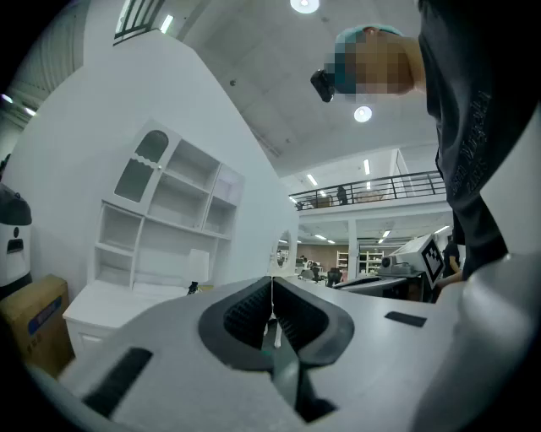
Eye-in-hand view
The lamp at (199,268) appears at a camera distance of 0.6 m.
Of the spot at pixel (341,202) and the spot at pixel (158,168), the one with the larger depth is the spot at pixel (341,202).
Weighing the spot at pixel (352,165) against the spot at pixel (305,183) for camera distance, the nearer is the spot at pixel (352,165).
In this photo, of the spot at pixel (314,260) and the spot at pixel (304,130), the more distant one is the spot at pixel (314,260).
